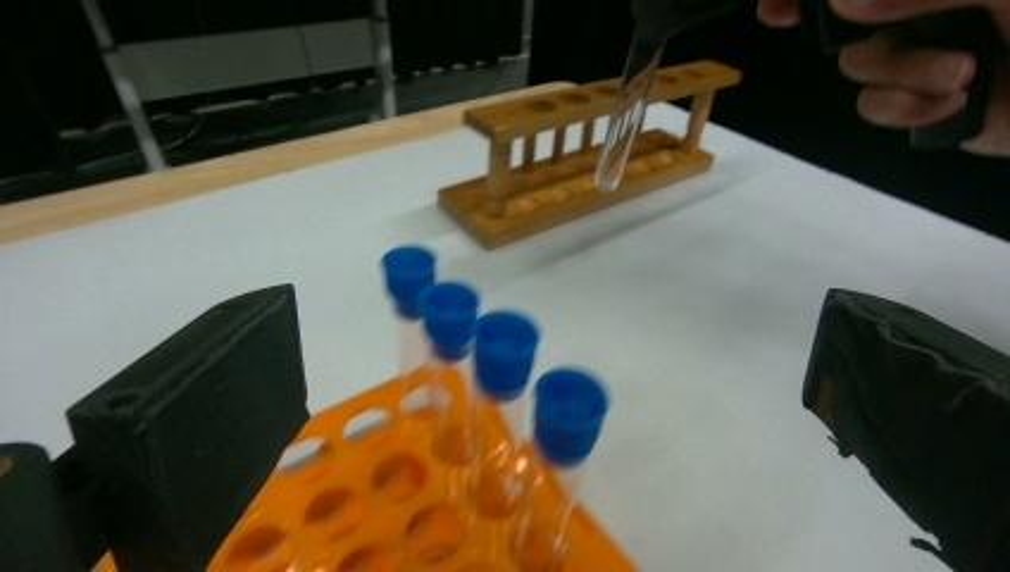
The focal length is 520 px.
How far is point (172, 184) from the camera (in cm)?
43.2
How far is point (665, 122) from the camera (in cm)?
53.5
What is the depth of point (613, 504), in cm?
21.8
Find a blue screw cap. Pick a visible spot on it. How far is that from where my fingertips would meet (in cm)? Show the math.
Where the fingertips would meet: at (548, 321), depth ≈ 11.4 cm
Blue screw cap: at (506, 330), depth ≈ 12.8 cm
Ahead = object depth − fingertip depth = 12.8 − 11.4 = 1.4 cm
Right of the fingertips ≈ -0.9 cm
Down from the fingertips ≈ 0.3 cm
Distance = √(ahead² + right² + down²) = √(1.4² + (-0.9)² + 0.3²) = 1.7 cm
